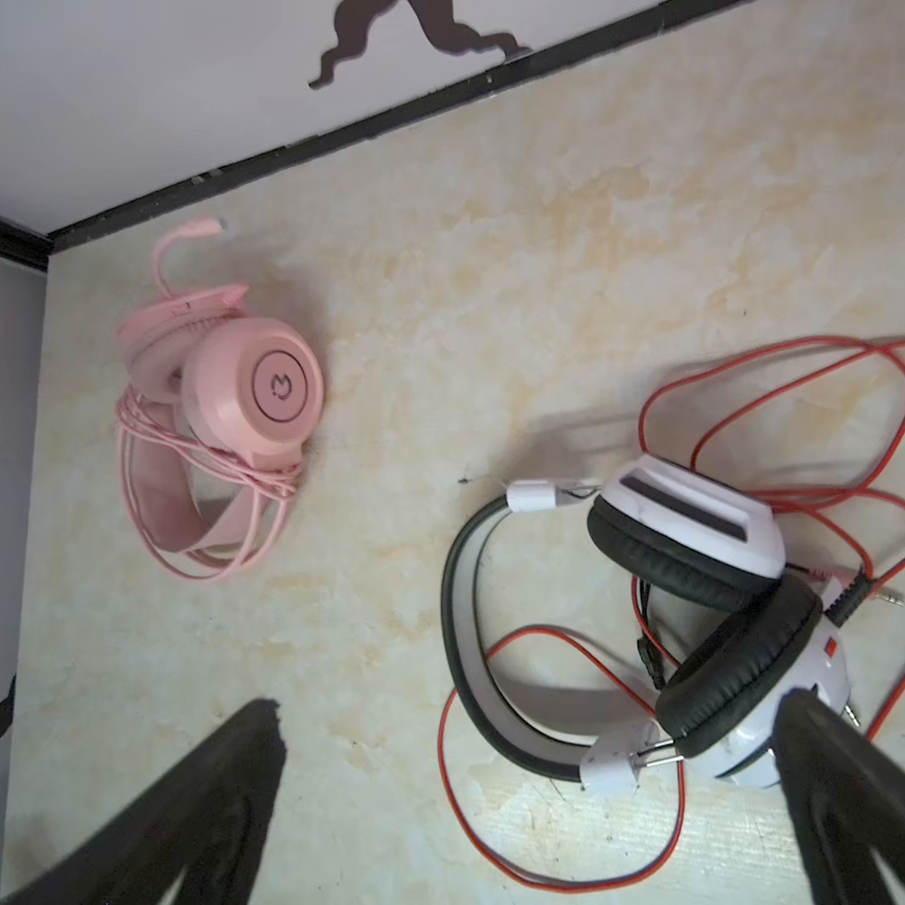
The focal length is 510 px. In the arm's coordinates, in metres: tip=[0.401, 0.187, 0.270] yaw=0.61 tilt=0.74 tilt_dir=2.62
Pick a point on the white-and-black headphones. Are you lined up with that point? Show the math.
White-and-black headphones: pixel (685, 532)
Where the gripper would land if lowered vertically: (665, 585)
Gap right in the image ≈ 0.021 m
Gap up in the image ≈ 0.032 m
Image right, in the arm's axes = (cos(yaw), sin(yaw)) = (cos(0.61), sin(0.61)) = (0.820, 0.573)
Image up, in the arm's axes = (-sin(yaw), cos(yaw)) = (-0.573, 0.820)
Move = gap right × image right + gap up × image up = 0.021 × (0.820, 0.573) + 0.032 × (-0.573, 0.820) = (-0.001, 0.038) m
Goal = tip + move = (0.401, 0.187) + (-0.001, 0.038) = (0.400, 0.225) m
Distance to move = √((-0.001)² + 0.038²) = 0.038 m
Lined up (within 0.02 m)? 0.038 ≥ 0.02, so no
